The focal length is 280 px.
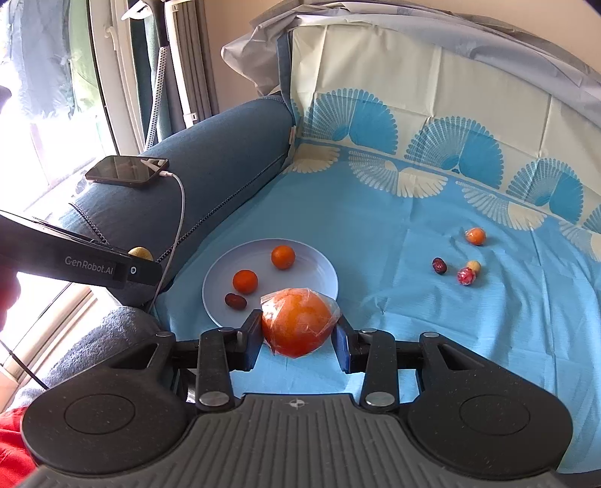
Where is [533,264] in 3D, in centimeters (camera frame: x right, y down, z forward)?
(48.6, 2.5, 43.3)

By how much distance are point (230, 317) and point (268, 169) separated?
422 millimetres

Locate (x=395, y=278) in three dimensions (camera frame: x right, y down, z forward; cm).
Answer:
(15.9, 4.3, 44.2)

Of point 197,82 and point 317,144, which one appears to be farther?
point 197,82

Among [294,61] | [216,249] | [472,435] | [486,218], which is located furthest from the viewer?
[294,61]

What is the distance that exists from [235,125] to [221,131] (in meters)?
0.050

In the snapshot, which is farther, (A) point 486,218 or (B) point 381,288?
(A) point 486,218

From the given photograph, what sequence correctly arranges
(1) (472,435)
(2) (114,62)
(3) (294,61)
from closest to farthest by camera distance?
(1) (472,435) → (3) (294,61) → (2) (114,62)

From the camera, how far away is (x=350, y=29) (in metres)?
0.562

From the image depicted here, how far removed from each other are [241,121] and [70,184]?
200.1 centimetres

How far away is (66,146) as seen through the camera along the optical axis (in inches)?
53.00

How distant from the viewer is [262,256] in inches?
18.63

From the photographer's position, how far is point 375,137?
69.1cm

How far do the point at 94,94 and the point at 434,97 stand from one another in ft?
4.920

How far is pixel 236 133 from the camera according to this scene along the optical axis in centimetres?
58.1

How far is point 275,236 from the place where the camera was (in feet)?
1.691

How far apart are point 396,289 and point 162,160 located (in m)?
0.443

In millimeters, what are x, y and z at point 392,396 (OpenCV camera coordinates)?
(22, 35, 58)

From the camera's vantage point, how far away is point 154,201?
0.398 metres

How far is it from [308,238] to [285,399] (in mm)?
465

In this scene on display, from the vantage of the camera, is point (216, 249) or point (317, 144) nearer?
point (216, 249)

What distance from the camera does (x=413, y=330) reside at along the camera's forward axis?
360 mm

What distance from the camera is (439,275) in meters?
0.440
